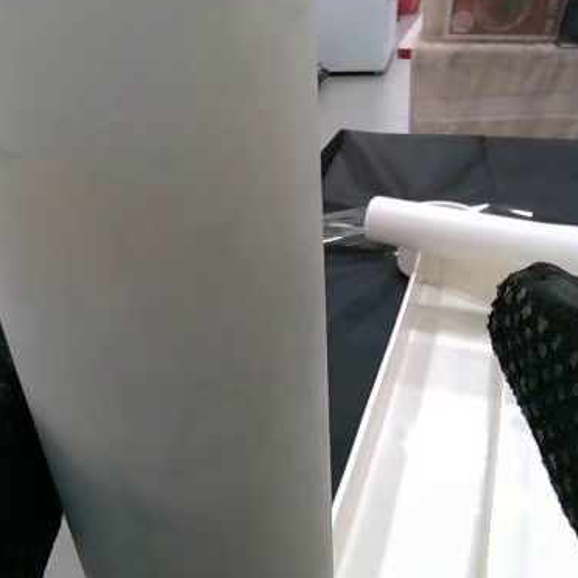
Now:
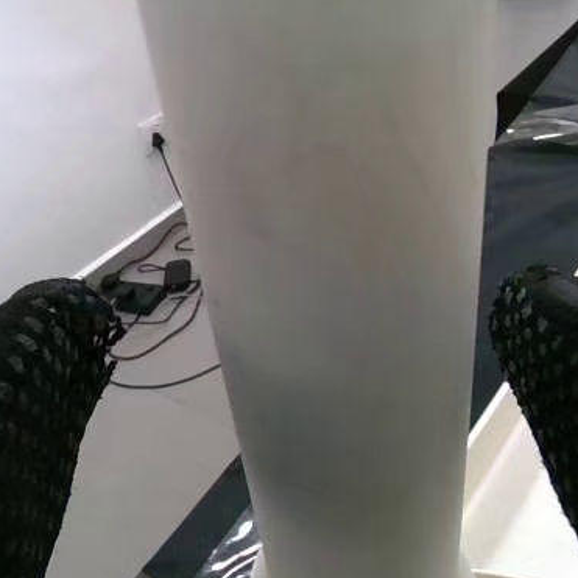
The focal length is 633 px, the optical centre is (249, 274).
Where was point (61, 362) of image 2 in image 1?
on the gripper
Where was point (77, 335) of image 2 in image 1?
on the gripper
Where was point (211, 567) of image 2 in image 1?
out of view
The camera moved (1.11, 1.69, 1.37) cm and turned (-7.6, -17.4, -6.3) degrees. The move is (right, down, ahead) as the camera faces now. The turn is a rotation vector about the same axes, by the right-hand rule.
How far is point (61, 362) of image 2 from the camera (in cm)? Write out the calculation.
Match in image 1: it moves with the camera, so can't triangulate
Estimated depth: about 8.2 cm
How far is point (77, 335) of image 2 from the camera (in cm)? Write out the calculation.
Match in image 1: it moves with the camera, so can't triangulate
Estimated depth: about 8.8 cm
